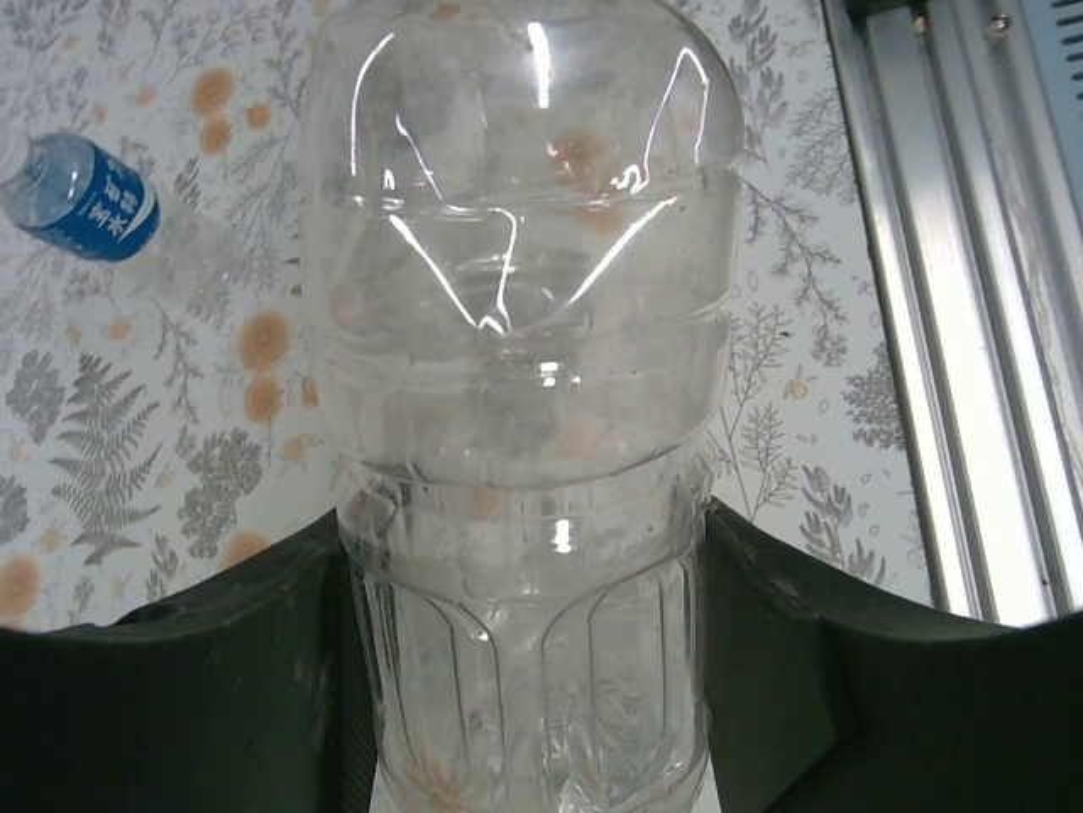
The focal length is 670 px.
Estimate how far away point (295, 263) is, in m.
0.447
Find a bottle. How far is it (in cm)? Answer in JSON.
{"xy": [70, 193], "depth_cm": 35.0}
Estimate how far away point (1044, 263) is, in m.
0.317
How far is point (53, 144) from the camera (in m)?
0.353
